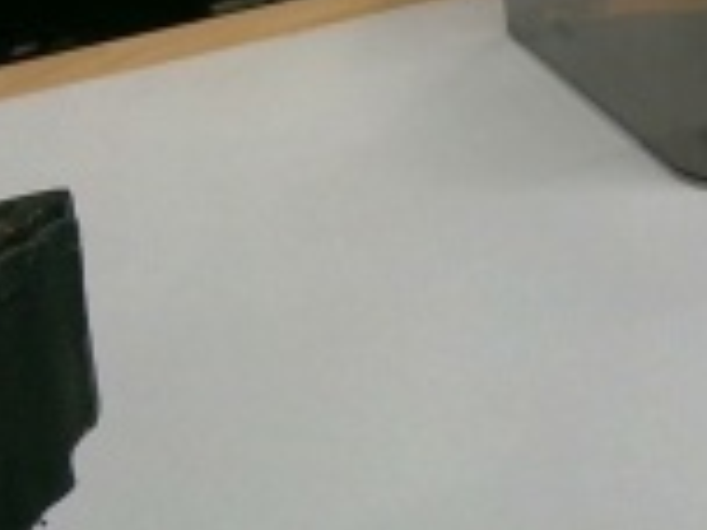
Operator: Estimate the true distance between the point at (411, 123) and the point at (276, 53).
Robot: Roughly 0.098 meters
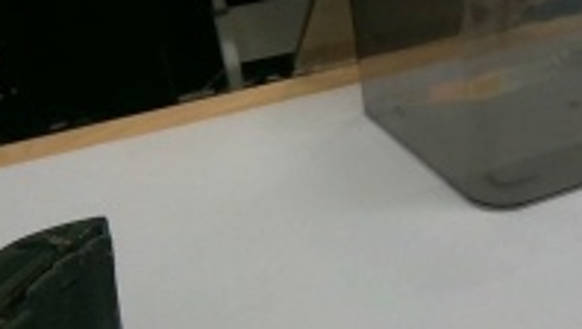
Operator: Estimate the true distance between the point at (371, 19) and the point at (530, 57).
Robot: Roughly 0.123 meters
